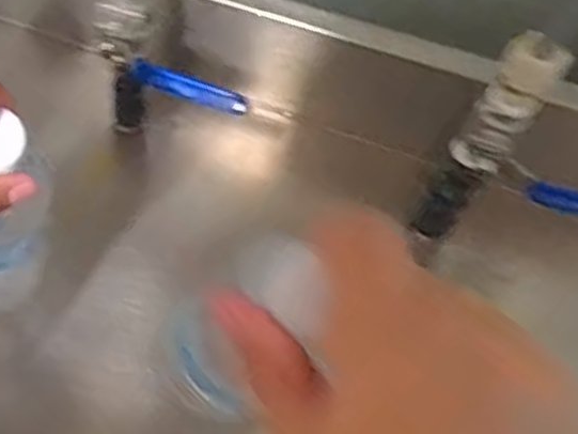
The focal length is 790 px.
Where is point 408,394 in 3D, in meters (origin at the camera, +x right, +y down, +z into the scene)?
(0.028, 0.046, 0.225)

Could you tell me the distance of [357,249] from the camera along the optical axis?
23.9 centimetres

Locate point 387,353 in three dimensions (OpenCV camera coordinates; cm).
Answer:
(2.3, 3.6, 22.7)

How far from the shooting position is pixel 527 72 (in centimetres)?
49.5

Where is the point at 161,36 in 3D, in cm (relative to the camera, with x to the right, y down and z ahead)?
(-10.8, -15.3, 66.8)

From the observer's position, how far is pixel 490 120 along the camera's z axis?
531 mm

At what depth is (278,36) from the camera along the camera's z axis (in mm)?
712

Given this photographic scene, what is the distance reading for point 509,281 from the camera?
724 mm

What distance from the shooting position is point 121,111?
0.65 m

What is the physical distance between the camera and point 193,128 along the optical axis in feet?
2.12

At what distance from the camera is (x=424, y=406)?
0.23m

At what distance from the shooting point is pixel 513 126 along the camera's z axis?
20.90 inches
